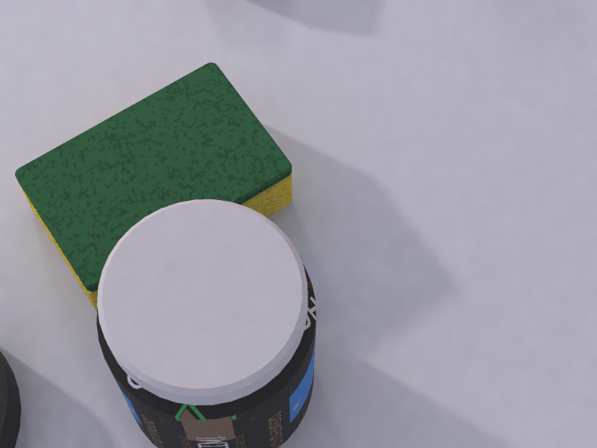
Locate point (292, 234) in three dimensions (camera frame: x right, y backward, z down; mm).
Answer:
(-3, -510, 5)

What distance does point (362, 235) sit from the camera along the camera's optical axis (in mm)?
509

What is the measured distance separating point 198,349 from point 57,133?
193 mm

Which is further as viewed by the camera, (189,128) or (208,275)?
(189,128)

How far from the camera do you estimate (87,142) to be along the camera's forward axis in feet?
1.605

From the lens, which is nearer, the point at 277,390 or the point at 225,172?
the point at 277,390

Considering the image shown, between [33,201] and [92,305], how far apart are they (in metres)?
0.052

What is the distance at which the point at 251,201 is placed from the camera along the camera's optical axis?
487 millimetres

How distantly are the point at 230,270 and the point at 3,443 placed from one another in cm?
13.6

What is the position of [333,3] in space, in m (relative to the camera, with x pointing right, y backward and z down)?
(0.018, -0.563, -0.110)

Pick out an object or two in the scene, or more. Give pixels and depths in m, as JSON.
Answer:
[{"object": "jar", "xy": [209, 327], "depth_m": 0.381}]

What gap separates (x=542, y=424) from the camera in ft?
1.552

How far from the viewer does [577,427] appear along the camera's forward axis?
1.550 feet

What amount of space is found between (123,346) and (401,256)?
0.548 feet

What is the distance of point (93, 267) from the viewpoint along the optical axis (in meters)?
0.465

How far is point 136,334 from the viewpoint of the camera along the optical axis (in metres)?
0.380

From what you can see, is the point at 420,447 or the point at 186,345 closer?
the point at 186,345

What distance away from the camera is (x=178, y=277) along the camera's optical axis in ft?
1.275
